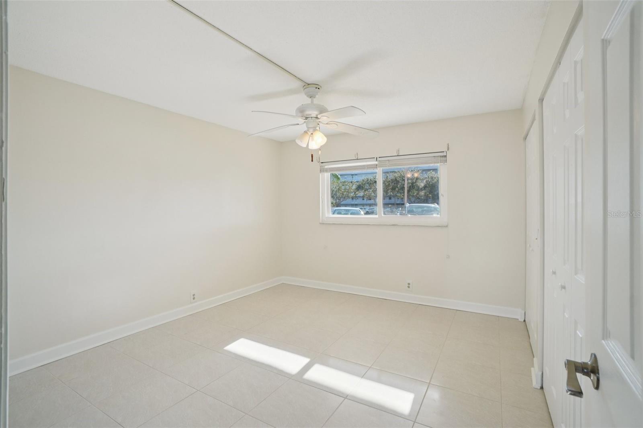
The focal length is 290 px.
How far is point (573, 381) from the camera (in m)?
0.545
